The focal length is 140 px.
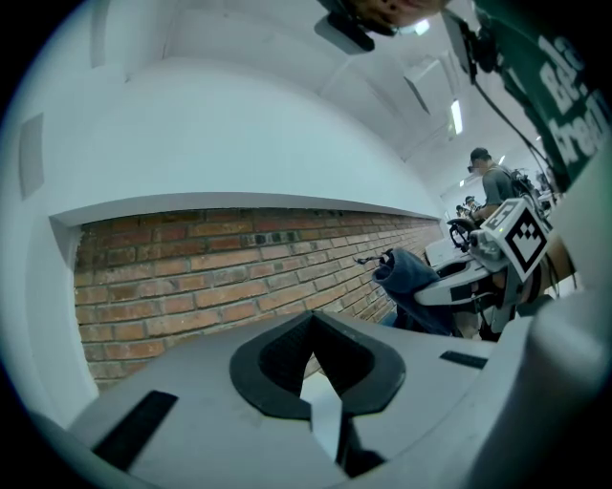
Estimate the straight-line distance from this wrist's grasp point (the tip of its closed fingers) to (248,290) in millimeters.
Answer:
418

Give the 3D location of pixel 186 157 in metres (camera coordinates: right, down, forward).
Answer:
(-0.375, -0.271, 0.328)

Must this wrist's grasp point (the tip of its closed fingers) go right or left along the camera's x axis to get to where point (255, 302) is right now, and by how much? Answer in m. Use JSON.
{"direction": "left", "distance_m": 0.185}

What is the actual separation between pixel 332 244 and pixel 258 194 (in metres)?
0.433

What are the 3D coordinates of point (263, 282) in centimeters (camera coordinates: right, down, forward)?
(-15.9, 13.6, 49.3)

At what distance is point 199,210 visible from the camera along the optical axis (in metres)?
0.449

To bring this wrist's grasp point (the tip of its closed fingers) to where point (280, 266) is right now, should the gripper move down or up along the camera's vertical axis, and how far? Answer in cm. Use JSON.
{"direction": "down", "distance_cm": 3.4}

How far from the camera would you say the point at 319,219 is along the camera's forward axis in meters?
0.741

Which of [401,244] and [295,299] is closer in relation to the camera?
[295,299]

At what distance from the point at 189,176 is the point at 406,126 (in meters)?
3.303

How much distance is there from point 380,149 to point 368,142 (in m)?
0.317

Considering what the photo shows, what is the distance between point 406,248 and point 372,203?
0.749 m

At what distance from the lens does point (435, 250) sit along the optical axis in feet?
4.457

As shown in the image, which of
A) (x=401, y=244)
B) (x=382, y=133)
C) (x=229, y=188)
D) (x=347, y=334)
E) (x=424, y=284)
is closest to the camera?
(x=347, y=334)

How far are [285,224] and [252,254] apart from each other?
0.646ft

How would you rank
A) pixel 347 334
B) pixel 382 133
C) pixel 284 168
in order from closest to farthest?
pixel 347 334
pixel 284 168
pixel 382 133

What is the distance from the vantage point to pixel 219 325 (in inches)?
14.61

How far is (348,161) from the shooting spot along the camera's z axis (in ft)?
2.763

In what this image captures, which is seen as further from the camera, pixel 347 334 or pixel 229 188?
pixel 229 188

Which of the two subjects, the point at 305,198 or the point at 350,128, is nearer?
the point at 305,198

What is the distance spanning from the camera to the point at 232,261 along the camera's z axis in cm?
46.3

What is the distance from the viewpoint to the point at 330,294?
2.023 feet

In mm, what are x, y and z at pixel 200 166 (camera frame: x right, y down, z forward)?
(-327, -236, 347)

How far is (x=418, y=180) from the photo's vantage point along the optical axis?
2515 mm

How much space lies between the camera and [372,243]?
3.034ft

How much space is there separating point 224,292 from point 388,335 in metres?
0.482

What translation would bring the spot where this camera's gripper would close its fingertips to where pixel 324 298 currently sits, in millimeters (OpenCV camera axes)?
(63, 180, 486)
